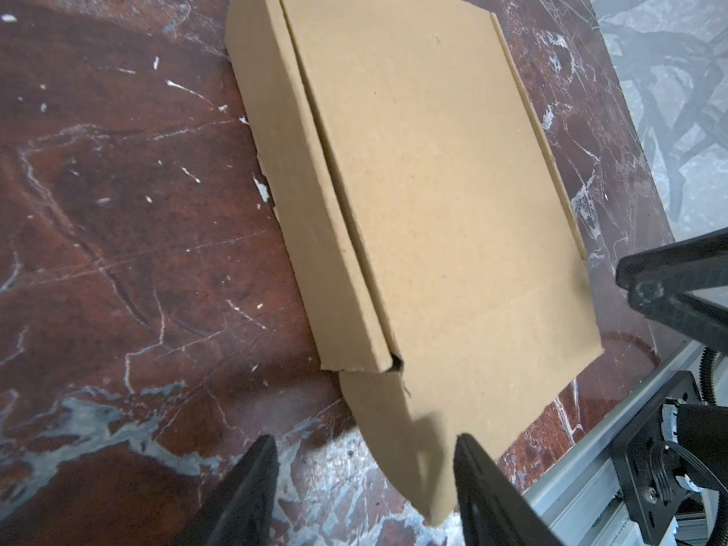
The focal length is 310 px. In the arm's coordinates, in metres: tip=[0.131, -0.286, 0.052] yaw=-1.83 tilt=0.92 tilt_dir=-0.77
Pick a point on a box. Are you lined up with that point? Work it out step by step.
Box: pixel (385, 432)
Spot straight below the gripper: (311, 431)
Error right in the picture ≈ 0.014 m
Error up in the picture ≈ 0.003 m
Picture right, in the arm's axes = (cos(yaw), sin(yaw)) = (cos(-1.83), sin(-1.83)) = (-0.256, -0.967)
Picture up, in the arm's axes = (-sin(yaw), cos(yaw)) = (0.967, -0.256)
Move = error right · picture right + error up · picture up = 0.014 · (-0.256, -0.967) + 0.003 · (0.967, -0.256) = (-0.001, -0.014) m
Target = tip + move = (0.131, -0.286) + (-0.001, -0.014) = (0.130, -0.300) m
Distance to move = √((-0.001)² + (-0.014)²) = 0.014 m
Lined up (within 0.02 m)? 0.014 < 0.02, so yes
